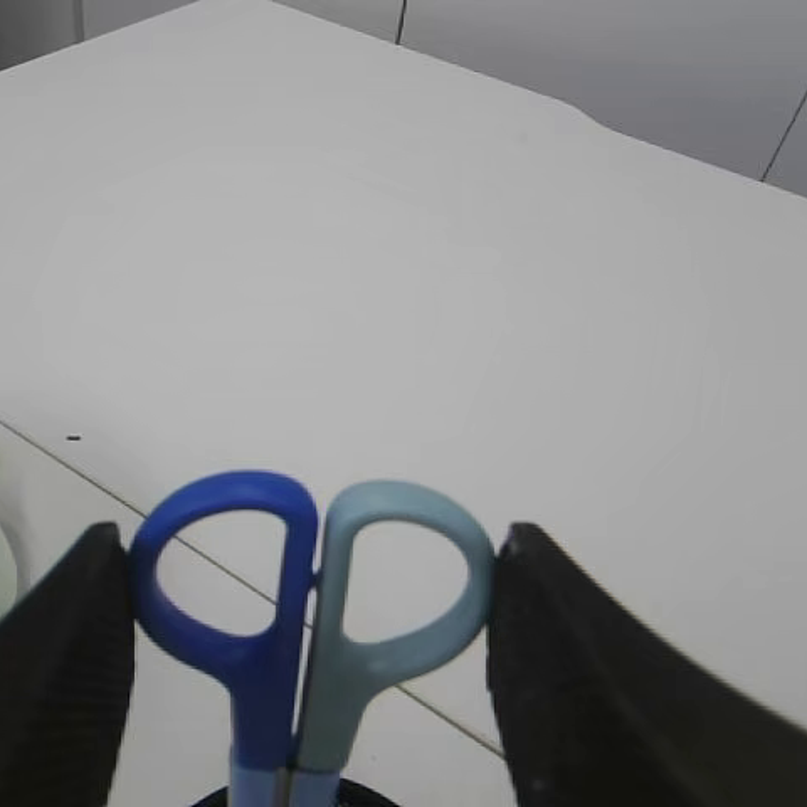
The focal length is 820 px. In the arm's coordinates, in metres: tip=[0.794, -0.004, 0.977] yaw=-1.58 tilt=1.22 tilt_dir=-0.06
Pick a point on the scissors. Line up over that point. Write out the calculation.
Scissors: at (281, 769)
Spot straight below the gripper: (308, 545)
Error right in the picture ~ 0.000 m
Error up in the picture ~ -0.019 m
Picture right, in the arm's axes = (cos(yaw), sin(yaw)) = (cos(-1.58), sin(-1.58)) = (-0.009, -1.000)
Picture up, in the arm's axes = (-sin(yaw), cos(yaw)) = (1.000, -0.009)
Move = error right * picture right + error up * picture up = 0.000 * (-0.009, -1.000) + (-0.019) * (1.000, -0.009) = (-0.019, 0.000) m
Target = tip + move = (0.794, -0.004) + (-0.019, 0.000) = (0.775, -0.004) m
Distance to move = sqrt((-0.019)**2 + 0.000**2) = 0.019 m
Lined up before the move (within 0.02 m)? 0.019 < 0.02, so yes
